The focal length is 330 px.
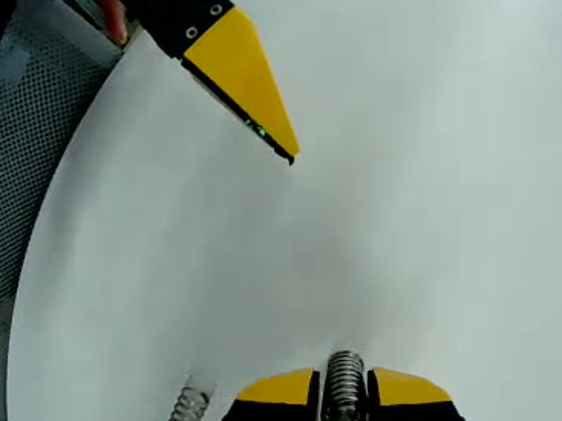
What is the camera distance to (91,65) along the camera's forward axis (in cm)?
18.7

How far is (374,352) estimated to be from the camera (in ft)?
0.449

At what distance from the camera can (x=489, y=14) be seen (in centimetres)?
15.3

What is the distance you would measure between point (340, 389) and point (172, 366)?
3.90 inches

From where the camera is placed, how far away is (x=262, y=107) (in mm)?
90

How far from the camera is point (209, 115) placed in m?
0.170

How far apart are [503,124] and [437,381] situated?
0.142 meters

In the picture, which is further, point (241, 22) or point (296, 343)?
point (296, 343)

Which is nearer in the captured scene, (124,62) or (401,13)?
(401,13)

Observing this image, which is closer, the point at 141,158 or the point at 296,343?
the point at 296,343

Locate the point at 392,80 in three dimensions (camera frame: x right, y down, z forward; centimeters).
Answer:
(5.7, -7.1, 15.6)

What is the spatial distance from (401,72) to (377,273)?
0.108 m

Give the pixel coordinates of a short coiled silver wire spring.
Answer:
(345, 392)

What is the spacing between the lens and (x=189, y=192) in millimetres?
165

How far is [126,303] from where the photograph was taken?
16.3 cm

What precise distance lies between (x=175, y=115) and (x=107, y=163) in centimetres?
5.2

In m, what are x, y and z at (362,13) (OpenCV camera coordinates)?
(0.043, -0.121, 0.166)

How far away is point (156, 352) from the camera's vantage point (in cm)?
15.6
